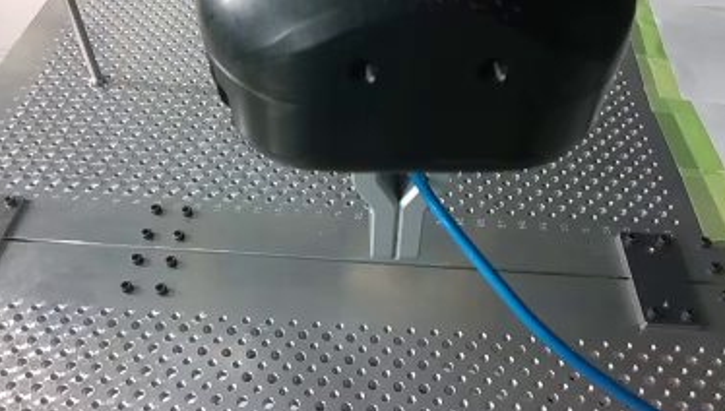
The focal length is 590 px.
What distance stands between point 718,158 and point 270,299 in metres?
0.50

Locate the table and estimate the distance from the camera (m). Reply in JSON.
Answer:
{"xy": [225, 285], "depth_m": 0.519}

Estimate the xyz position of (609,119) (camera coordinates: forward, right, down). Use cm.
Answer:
(68.6, 28.4, -9.9)

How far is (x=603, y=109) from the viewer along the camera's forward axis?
0.70 meters

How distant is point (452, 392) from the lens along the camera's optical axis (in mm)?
465

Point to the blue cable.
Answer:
[516, 309]

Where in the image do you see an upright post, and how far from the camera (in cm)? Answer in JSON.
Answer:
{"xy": [78, 24], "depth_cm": 63.7}

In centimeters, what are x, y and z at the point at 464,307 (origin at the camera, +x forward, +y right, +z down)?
(51.3, 8.9, 8.9)

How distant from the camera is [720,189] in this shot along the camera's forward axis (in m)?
0.62

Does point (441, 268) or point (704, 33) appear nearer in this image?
point (441, 268)

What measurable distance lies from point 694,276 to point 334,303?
330 millimetres

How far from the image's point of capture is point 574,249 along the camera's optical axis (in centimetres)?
56.0

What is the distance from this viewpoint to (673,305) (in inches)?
20.40

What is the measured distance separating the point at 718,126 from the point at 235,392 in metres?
0.60

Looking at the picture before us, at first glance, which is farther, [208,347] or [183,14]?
[183,14]

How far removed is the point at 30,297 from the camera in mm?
504

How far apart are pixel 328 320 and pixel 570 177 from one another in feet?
1.00

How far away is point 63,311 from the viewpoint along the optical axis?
0.50 metres

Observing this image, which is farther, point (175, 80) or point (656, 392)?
point (175, 80)

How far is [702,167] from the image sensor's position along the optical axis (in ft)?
2.10
